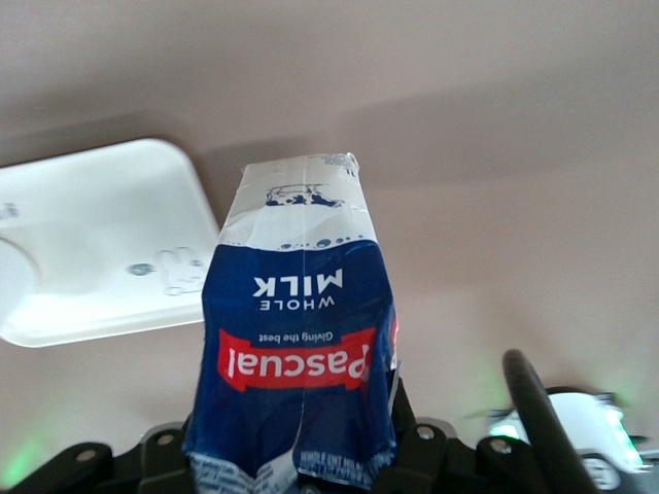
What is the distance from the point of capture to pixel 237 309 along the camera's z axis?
139 mm

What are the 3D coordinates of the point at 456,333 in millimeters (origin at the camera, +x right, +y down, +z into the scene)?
(161, 110, 512)

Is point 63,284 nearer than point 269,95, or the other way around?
point 269,95

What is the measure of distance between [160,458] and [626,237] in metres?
0.497

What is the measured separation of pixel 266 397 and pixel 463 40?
31.6cm

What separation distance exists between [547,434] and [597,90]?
0.346 meters

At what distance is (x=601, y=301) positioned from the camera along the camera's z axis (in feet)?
1.595

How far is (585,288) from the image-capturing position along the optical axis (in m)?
0.473

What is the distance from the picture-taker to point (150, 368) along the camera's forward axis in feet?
1.766

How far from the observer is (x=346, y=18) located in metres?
0.305

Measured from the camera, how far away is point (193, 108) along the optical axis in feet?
1.123

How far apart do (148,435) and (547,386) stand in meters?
0.617

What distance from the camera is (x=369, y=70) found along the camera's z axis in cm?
32.8

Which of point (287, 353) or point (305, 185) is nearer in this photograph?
point (287, 353)

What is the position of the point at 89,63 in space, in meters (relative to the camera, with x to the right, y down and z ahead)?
(-0.197, -0.150, 0.319)

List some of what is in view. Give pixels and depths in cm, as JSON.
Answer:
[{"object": "milk", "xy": [300, 329], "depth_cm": 13.3}, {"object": "tray", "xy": [104, 236], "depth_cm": 40.9}]

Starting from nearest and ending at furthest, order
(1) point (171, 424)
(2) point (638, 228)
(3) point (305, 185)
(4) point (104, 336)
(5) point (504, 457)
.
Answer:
(5) point (504, 457) < (1) point (171, 424) < (3) point (305, 185) < (2) point (638, 228) < (4) point (104, 336)

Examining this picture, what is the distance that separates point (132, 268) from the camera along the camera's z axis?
435 millimetres
